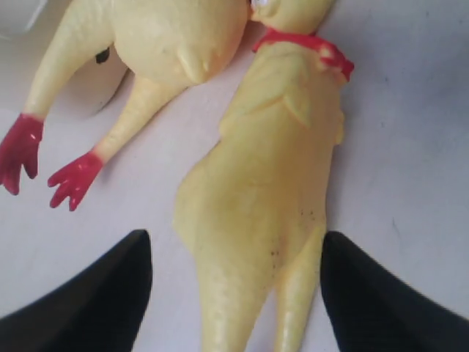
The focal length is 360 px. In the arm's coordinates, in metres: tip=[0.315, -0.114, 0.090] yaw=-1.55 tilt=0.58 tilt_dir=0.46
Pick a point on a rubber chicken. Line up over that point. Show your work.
Rubber chicken: at (250, 219)
Going straight down, the gripper lands at: (254, 249)
Gap right in the picture ≈ -0.002 m
Gap up in the picture ≈ 0.012 m
Picture right, in the arm's axes = (cos(yaw), sin(yaw)) = (cos(-1.55), sin(-1.55)) = (0.021, -1.000)
Picture up, in the arm's axes = (-sin(yaw), cos(yaw)) = (1.000, 0.021)
Move = gap right × picture right + gap up × picture up = -0.002 × (0.021, -1.000) + 0.012 × (1.000, 0.021) = (0.012, 0.002) m
New position = tip + move = (0.315, -0.114) + (0.012, 0.002) = (0.327, -0.112) m
Length of the move = √(0.012² + 0.002²) = 0.012 m
Lined up before the move (within 0.02 m)? 0.012 < 0.02, so yes
